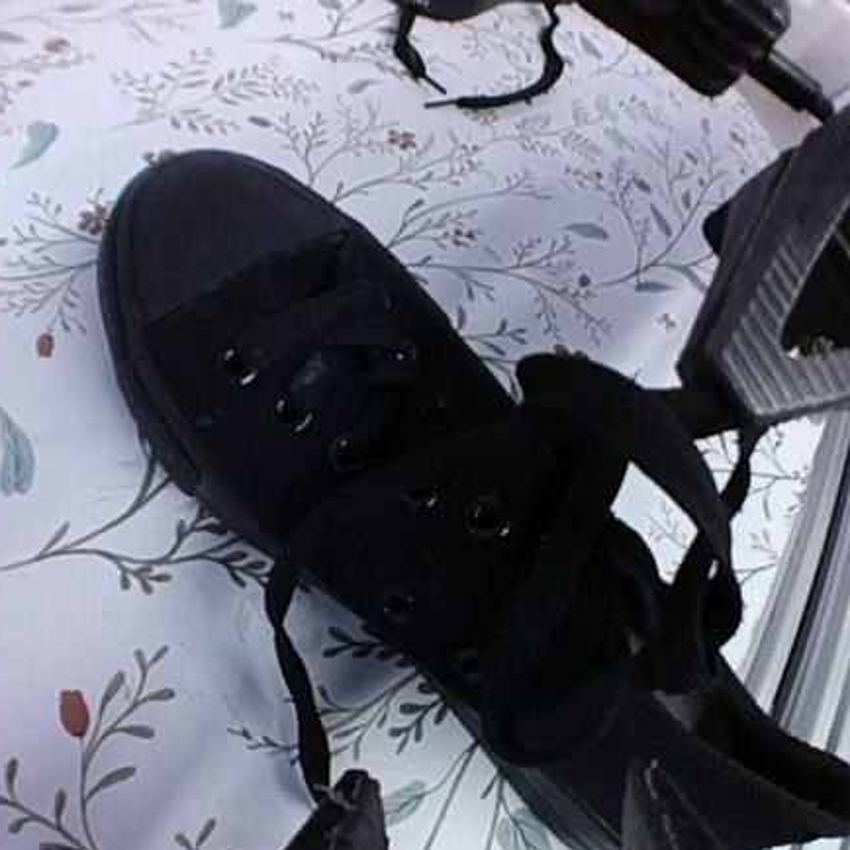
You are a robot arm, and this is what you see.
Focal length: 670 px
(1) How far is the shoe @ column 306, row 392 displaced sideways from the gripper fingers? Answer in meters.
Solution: Left: 0.043 meters
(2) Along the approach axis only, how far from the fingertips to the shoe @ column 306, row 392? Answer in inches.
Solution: 2.8 inches
